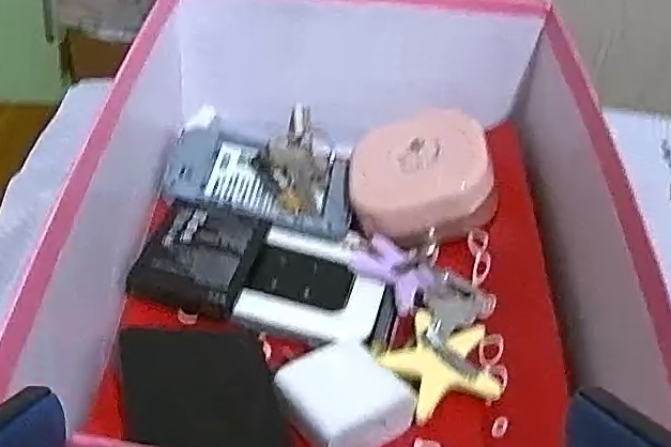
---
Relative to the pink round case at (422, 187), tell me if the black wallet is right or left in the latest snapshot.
left

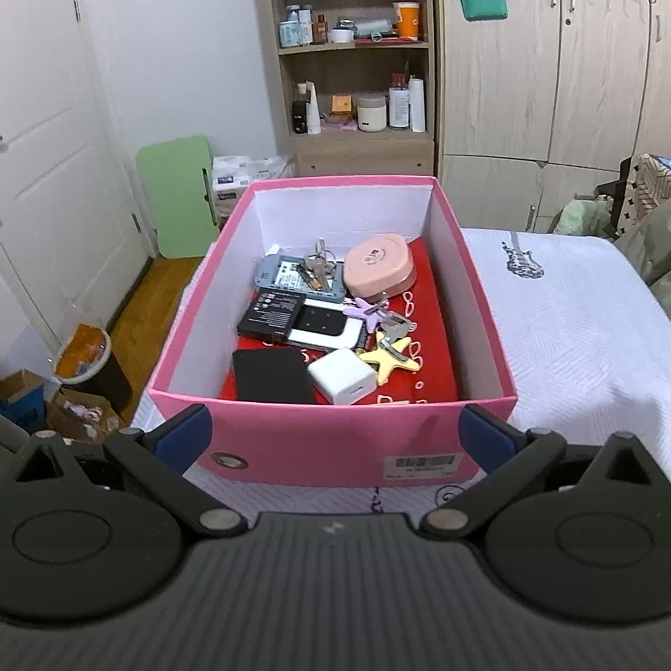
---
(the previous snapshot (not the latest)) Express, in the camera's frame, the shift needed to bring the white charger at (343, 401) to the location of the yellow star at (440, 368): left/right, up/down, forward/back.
right: 4.2 cm, up: 0.8 cm, forward: 2.4 cm

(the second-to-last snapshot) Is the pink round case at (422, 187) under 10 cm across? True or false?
true

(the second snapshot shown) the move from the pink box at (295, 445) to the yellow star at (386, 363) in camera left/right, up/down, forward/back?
right: 6.9 cm, up: 3.7 cm, forward: 10.7 cm

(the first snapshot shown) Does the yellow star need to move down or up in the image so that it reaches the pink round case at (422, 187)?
up

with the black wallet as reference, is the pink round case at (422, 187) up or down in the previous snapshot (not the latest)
up

